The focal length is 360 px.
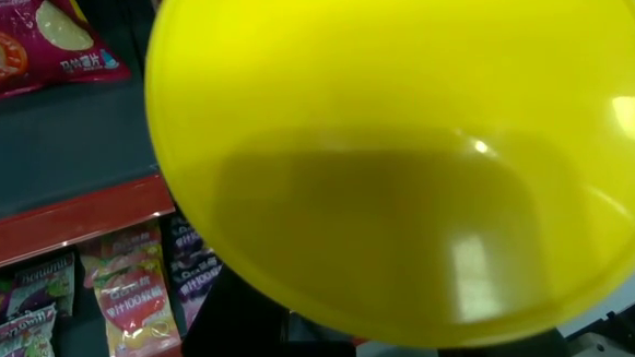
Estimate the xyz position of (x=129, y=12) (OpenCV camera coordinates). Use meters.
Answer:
(-0.261, -0.231, 0.502)

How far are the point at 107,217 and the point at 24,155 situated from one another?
0.348 ft

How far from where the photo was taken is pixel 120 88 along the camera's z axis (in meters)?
0.41

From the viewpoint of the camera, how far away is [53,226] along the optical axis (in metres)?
0.30

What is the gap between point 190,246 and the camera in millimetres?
725

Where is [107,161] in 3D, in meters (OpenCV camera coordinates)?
(-0.192, -0.016, 0.328)

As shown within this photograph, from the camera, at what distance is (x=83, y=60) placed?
0.39 metres

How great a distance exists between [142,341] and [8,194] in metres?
0.42

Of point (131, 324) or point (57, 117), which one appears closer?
point (57, 117)

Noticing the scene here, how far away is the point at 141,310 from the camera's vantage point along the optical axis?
0.63 metres

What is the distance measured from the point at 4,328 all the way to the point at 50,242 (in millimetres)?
487

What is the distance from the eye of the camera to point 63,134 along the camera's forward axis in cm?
35.5

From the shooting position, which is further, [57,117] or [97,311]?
[97,311]

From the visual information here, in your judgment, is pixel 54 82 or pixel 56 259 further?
pixel 56 259

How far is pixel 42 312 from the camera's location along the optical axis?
63.6 cm

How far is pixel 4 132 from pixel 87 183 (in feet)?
0.44

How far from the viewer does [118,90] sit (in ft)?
1.33
